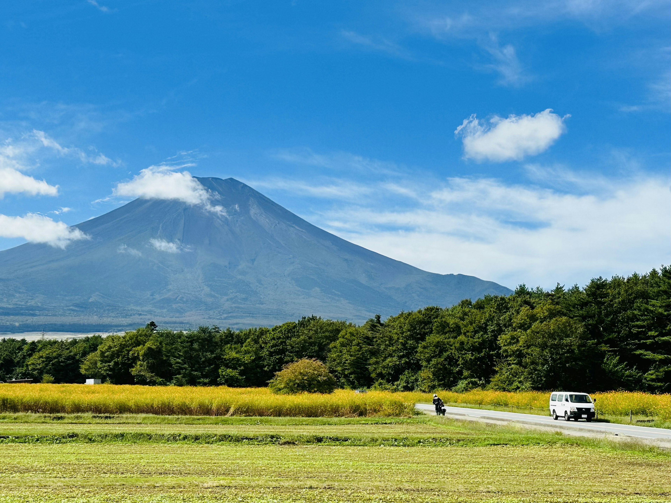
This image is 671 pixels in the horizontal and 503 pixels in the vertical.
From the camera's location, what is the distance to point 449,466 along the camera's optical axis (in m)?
17.4

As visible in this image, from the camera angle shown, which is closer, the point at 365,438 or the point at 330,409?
the point at 365,438

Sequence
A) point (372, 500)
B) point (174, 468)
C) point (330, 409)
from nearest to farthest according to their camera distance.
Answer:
1. point (372, 500)
2. point (174, 468)
3. point (330, 409)

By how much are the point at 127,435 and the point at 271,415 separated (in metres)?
13.1

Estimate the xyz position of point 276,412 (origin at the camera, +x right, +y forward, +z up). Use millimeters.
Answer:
(-3903, 36000, -10659)

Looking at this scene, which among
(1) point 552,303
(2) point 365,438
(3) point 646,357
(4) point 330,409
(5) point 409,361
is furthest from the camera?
(5) point 409,361

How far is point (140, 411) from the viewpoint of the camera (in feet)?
113

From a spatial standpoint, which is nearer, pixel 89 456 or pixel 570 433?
pixel 89 456

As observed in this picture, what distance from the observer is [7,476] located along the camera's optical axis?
14516 millimetres

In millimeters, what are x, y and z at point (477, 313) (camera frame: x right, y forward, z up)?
(18898, 72625, -8222)

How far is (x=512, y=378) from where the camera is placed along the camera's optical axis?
192ft

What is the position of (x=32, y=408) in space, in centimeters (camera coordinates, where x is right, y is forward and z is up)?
(-1891, 3400, -982)

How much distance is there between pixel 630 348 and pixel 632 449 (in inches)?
1535

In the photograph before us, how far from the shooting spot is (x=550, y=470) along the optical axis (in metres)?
17.0

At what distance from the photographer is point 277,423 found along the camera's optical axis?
32.1 metres

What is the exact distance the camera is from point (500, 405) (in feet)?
163

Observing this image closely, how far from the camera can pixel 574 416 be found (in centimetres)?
3503

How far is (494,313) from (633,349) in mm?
17759

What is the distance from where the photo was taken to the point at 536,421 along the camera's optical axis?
33969 millimetres

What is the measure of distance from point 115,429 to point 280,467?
495 inches

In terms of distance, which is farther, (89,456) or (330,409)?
(330,409)

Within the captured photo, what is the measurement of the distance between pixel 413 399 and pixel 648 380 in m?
23.5

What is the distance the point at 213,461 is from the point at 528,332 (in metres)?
45.0
